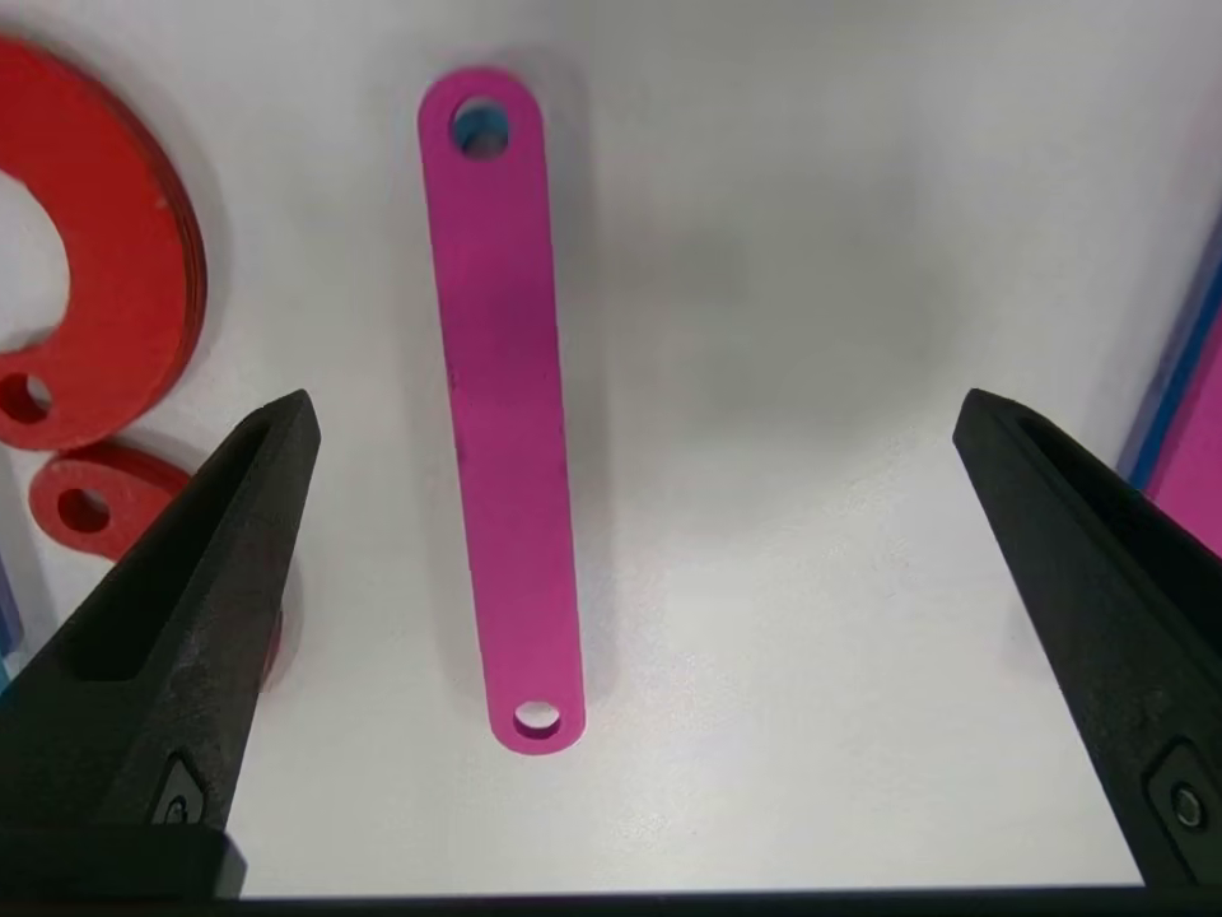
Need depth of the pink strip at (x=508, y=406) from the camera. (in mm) 144mm.
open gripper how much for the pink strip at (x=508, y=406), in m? 0.020m.
